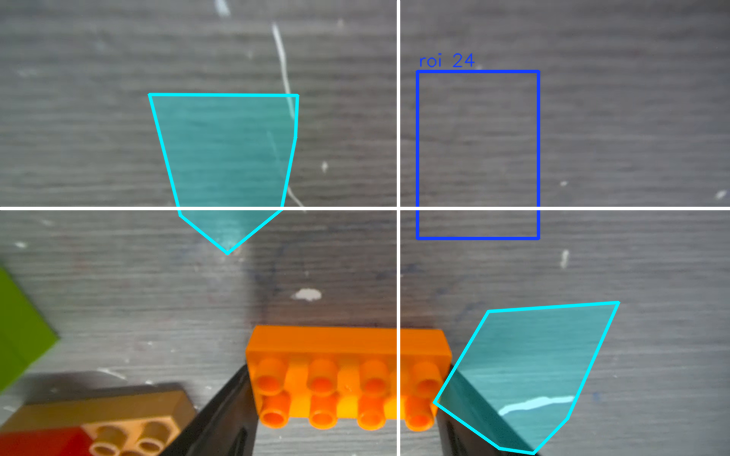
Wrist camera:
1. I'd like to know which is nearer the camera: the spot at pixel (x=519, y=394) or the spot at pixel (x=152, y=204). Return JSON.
{"value": "spot at pixel (x=152, y=204)"}
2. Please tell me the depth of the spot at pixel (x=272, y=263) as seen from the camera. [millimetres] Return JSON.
{"value_mm": 73}
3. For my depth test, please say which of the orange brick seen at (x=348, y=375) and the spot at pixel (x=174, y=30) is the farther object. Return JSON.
{"value": "orange brick seen at (x=348, y=375)"}
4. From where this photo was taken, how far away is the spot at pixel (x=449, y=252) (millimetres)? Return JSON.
{"value_mm": 73}
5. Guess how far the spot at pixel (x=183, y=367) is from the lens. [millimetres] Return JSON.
{"value_mm": 91}
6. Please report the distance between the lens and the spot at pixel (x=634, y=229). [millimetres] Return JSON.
{"value_mm": 71}
